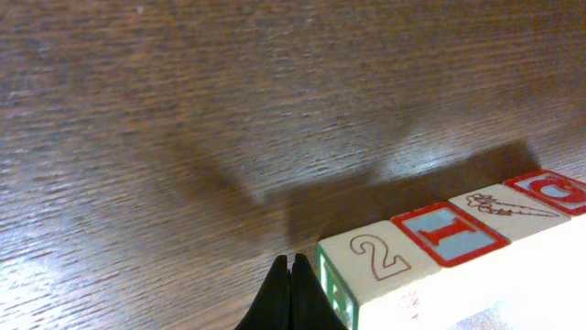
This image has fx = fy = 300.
From where the picture was taken, the spot at (224, 151) is about 0.084m away.
From the viewpoint of this photo, the spot at (26, 140) is 0.066m away.
When the spot at (75, 266) and the spot at (466, 88) are compared by camera distance, the farther is the spot at (466, 88).
Taking depth into account, the spot at (388, 137) and the spot at (418, 167) are 0.021m apart.
